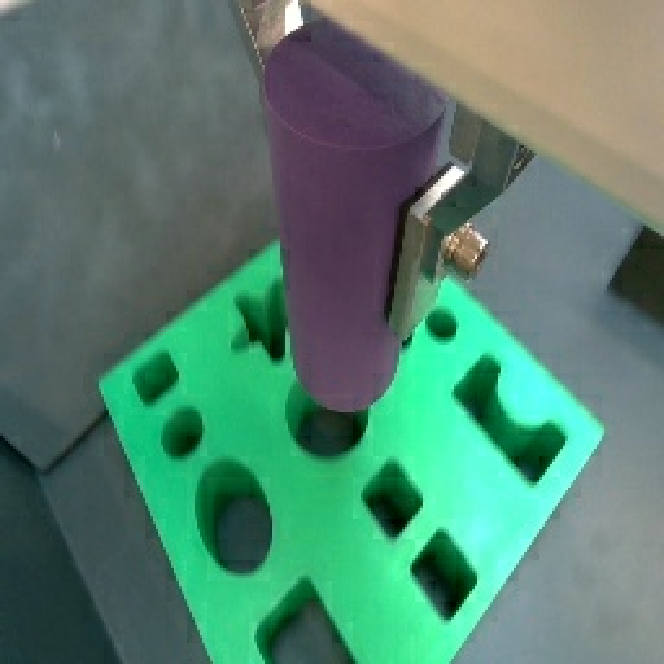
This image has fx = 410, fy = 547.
From where the camera stands, is the point at column 517, row 636 or the point at column 175, row 22 closer? The point at column 517, row 636 is nearer the lens.
How far away does the point at column 551, row 437 sit from the point where this was shot in centimeters? It's roughly 25.4 cm from the lens.
Need depth of the point at column 434, row 592 from the camera. Give it in centimeters. 25.2 cm, roughly.
